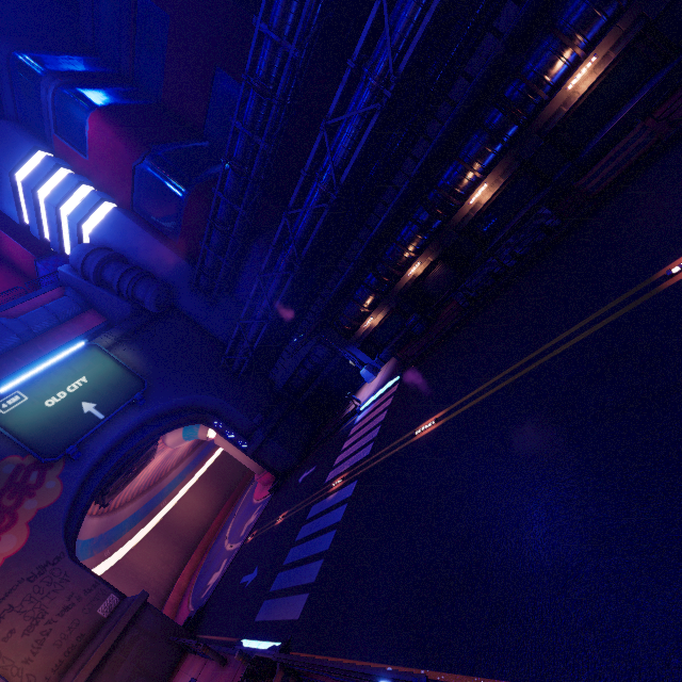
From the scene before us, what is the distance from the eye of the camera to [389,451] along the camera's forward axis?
1306 cm

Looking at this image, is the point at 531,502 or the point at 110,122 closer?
the point at 531,502

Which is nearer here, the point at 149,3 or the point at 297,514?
the point at 297,514

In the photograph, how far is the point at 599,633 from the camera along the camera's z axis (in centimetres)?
384

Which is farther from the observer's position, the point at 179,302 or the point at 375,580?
the point at 179,302

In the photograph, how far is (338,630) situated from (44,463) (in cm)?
2192

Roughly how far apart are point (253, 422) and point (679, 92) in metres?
30.0

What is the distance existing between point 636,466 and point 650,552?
1.18m

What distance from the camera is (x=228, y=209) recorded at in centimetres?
2519

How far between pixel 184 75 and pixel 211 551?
5107 centimetres

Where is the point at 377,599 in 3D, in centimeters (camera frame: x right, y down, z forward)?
(83, 581, 767)

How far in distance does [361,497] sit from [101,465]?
71.7 ft

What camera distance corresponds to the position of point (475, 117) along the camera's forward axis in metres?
14.5

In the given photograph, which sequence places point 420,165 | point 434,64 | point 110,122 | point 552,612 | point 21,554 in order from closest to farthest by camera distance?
point 552,612
point 420,165
point 434,64
point 21,554
point 110,122

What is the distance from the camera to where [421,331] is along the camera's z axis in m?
20.4

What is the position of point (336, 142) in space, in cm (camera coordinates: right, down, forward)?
(-24, -991, 1700)

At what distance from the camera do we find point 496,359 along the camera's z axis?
10492 mm

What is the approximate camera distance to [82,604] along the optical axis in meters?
18.4

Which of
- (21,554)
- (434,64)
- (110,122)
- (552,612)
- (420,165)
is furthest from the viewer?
(110,122)

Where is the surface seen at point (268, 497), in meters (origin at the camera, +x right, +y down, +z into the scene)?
(-6.81, 14.56, 31.81)

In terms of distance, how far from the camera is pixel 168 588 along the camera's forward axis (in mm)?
36750

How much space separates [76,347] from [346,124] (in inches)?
939

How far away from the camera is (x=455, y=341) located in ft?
49.2
